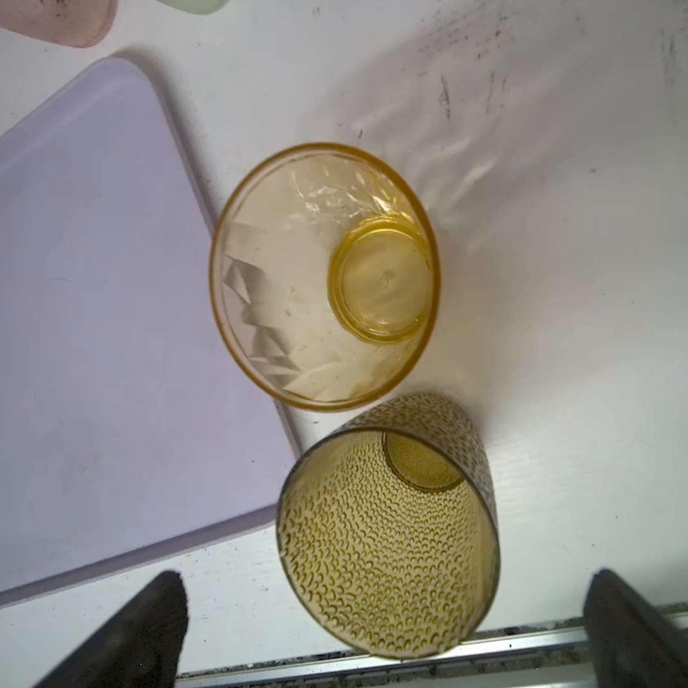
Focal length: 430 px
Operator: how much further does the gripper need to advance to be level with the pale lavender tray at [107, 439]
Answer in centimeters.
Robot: 17.0 cm
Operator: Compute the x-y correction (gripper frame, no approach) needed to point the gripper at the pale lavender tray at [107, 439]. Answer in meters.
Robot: 0.191 m to the left, 0.092 m down
